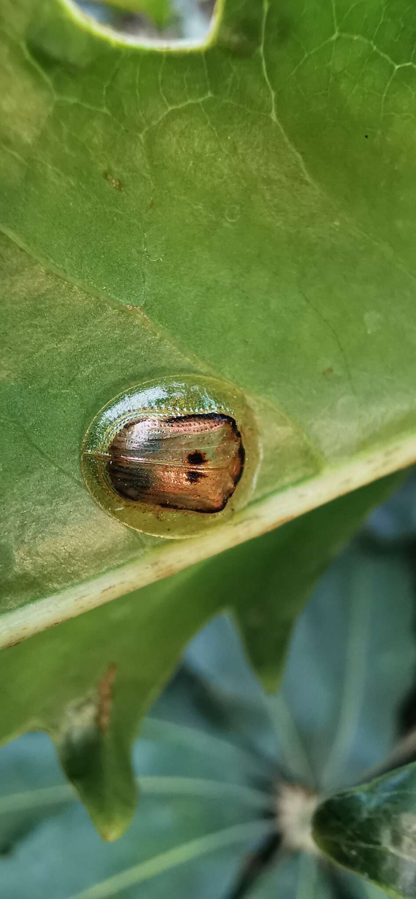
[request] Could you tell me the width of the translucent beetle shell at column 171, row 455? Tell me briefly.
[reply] Around 10mm across.
